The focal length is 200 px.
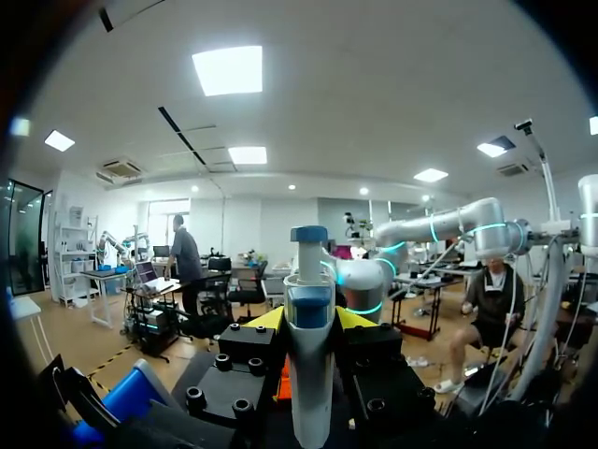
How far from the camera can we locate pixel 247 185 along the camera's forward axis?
4.288 meters

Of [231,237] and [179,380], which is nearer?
[179,380]

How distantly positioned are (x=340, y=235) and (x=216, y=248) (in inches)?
132.21

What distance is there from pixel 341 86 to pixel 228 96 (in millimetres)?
1129

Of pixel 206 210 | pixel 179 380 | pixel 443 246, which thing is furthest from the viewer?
pixel 443 246

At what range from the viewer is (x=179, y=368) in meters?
1.266

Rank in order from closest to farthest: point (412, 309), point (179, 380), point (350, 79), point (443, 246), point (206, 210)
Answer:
point (179, 380), point (350, 79), point (412, 309), point (206, 210), point (443, 246)

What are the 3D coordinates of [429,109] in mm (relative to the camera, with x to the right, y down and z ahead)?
(1386, -1428, 1634)

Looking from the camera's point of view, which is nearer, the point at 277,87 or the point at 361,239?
the point at 277,87

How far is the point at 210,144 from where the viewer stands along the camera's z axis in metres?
2.449

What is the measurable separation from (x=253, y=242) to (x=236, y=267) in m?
1.290

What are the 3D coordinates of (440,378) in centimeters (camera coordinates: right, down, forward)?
(114.5, 125.3, 108.5)

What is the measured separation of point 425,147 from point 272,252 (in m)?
4.126

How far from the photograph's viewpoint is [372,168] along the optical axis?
371.2 centimetres

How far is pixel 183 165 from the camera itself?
2965 millimetres

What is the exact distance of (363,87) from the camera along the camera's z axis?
4.907 ft

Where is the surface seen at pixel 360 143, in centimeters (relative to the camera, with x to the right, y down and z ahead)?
(77.8, -136.9, 271.3)

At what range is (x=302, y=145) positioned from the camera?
2.806 metres

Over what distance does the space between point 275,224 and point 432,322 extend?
418.7cm

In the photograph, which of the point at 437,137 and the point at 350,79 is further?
the point at 437,137

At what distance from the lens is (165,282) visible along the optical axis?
173.8cm

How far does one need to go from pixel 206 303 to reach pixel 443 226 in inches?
107.86

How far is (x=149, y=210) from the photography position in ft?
15.274
